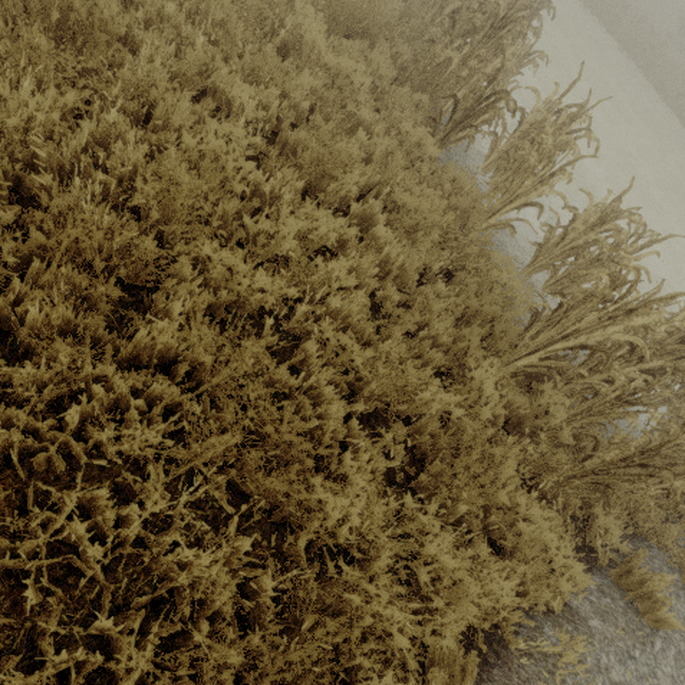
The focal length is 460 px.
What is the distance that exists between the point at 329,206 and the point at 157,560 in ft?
12.5

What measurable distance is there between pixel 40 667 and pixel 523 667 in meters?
3.21

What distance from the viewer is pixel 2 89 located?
10.00 feet

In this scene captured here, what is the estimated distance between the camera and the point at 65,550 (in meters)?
2.47

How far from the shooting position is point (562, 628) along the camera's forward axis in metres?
3.88

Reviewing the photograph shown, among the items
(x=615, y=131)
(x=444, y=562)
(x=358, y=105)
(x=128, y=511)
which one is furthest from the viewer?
(x=615, y=131)

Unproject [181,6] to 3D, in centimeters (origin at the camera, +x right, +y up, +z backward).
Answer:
(-180, 372, -504)

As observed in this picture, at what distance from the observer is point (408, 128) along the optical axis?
19.7 feet

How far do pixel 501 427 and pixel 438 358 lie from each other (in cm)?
130

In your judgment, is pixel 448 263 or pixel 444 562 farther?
pixel 448 263

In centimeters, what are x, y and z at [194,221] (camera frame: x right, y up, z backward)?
(-116, 93, -352)

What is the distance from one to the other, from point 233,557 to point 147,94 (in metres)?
3.74

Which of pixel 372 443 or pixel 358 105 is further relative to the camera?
pixel 358 105

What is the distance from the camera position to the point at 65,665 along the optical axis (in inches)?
78.9

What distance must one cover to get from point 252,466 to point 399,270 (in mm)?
2995

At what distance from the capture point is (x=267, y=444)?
314cm

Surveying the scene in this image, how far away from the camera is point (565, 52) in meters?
20.1

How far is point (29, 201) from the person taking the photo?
323 centimetres

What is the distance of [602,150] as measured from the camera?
15523 mm

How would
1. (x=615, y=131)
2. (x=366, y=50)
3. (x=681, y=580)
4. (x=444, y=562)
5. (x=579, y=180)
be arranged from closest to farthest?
1. (x=444, y=562)
2. (x=681, y=580)
3. (x=366, y=50)
4. (x=579, y=180)
5. (x=615, y=131)

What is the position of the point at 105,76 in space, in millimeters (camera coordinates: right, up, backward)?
(-1974, 2199, -3725)

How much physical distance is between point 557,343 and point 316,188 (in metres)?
3.16

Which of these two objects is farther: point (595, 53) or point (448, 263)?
point (595, 53)
